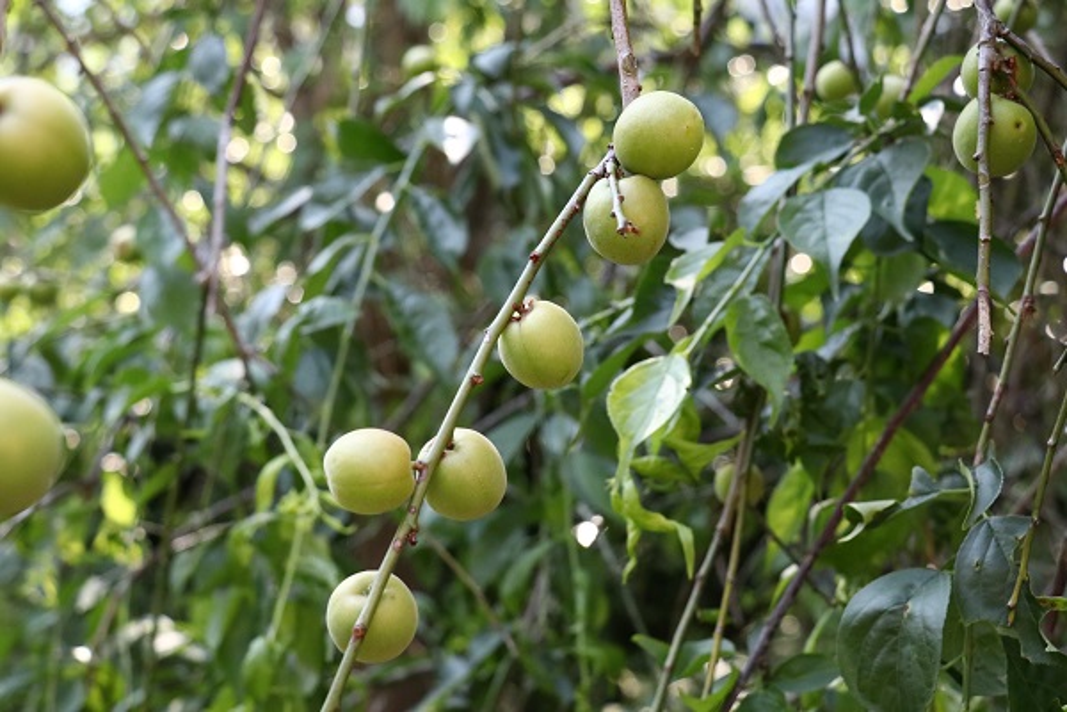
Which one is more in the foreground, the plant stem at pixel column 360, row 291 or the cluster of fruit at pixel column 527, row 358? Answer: the cluster of fruit
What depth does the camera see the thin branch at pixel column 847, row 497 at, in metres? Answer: 0.775 metres
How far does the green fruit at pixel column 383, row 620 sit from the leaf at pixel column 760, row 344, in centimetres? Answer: 21.5 centimetres
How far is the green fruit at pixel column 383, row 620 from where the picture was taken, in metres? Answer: 0.596 metres
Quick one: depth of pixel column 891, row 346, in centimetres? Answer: 85.4 centimetres
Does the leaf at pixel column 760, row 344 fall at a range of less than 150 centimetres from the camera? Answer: yes
